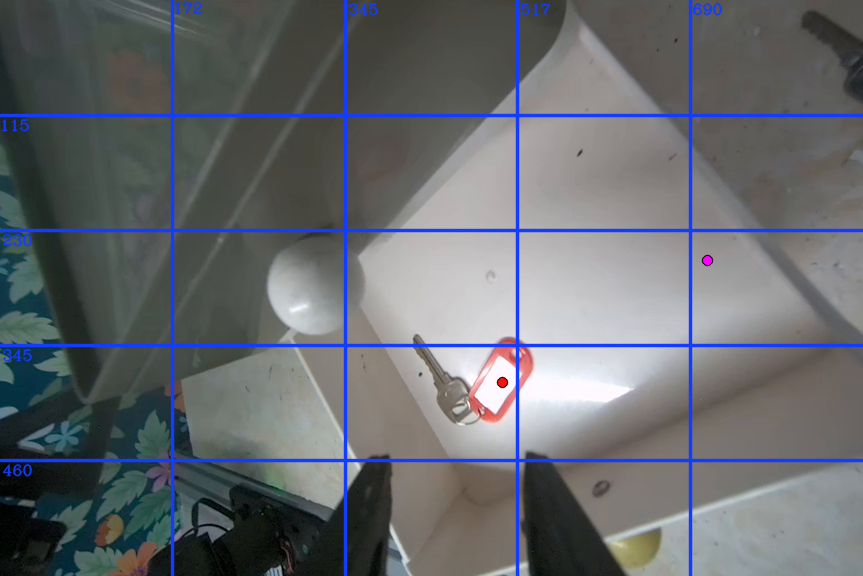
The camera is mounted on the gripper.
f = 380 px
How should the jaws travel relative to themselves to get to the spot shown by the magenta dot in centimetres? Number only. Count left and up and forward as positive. (-10.3, 2.2, 7.2)
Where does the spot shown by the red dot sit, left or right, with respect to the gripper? right
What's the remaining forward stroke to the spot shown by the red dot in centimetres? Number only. 9.1
